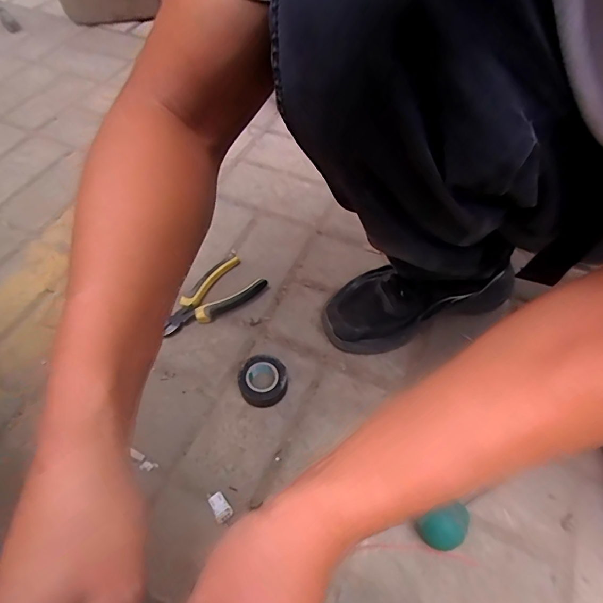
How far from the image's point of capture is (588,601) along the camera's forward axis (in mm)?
391

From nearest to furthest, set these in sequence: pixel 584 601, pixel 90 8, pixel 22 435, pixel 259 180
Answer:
pixel 584 601
pixel 22 435
pixel 259 180
pixel 90 8

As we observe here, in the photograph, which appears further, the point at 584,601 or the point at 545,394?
the point at 584,601

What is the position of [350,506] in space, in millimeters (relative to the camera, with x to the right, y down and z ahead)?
(24, 101, 205)

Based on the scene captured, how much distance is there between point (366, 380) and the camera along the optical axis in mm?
510

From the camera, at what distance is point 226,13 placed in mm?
235

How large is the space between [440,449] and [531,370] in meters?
0.062

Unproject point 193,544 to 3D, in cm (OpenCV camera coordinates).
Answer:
(-10.7, 24.1, 41.1)

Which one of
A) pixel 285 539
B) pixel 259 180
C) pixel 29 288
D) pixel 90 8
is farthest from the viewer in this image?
pixel 90 8

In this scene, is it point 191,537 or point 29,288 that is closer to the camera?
point 191,537

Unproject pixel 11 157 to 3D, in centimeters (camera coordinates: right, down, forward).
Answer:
(-51.5, -25.6, 73.4)

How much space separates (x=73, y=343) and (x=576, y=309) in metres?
0.267

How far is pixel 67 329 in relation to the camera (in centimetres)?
21.4

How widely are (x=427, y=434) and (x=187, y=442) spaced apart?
1.100ft

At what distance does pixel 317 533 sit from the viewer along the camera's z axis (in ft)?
0.656

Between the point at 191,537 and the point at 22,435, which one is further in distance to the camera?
the point at 22,435

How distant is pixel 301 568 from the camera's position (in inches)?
7.63

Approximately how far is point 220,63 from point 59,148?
2.118ft

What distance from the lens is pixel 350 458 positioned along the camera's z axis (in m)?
0.221

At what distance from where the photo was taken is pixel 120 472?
0.193 metres

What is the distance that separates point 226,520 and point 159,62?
407 mm

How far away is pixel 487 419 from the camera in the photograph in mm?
207

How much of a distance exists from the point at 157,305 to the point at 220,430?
0.880 ft
